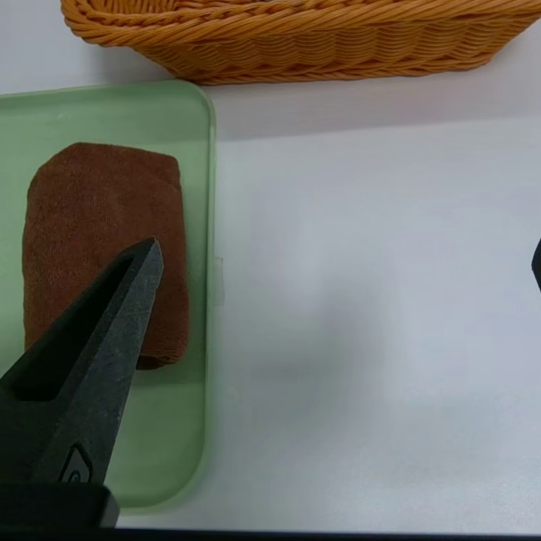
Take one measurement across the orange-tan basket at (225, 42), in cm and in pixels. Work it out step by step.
Actual size ≈ 24.6 cm
Edges: (89, 42), (507, 42)
Size in pixels = 507 - 89 = 418 px
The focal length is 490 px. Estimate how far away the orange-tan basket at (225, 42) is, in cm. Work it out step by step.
Distance = focal length · actual size / size in pixels = 490 · 24.6 / 418 = 28.8 cm
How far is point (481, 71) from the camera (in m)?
0.335
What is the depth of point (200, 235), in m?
0.305
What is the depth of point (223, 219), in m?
0.309
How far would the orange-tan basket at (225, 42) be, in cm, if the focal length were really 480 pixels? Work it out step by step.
Distance = focal length · actual size / size in pixels = 480 · 24.6 / 418 = 28.2 cm
